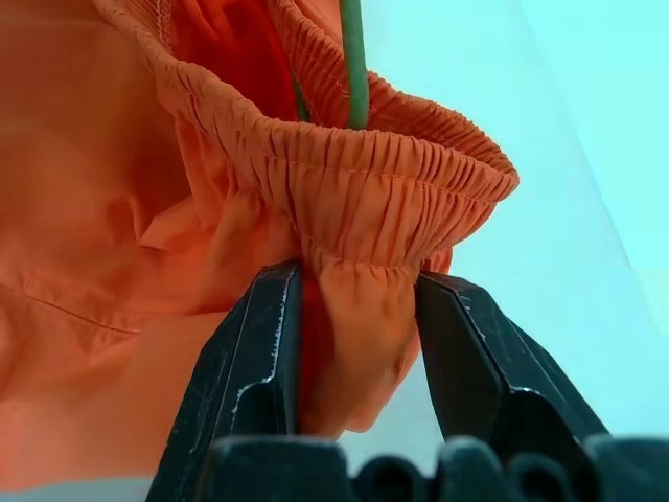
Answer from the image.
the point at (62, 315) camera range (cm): 15.9
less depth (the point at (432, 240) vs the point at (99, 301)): point at (432, 240)
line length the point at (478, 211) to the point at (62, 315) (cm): 15.6
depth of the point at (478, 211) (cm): 8.7
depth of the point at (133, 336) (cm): 16.0
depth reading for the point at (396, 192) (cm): 7.7
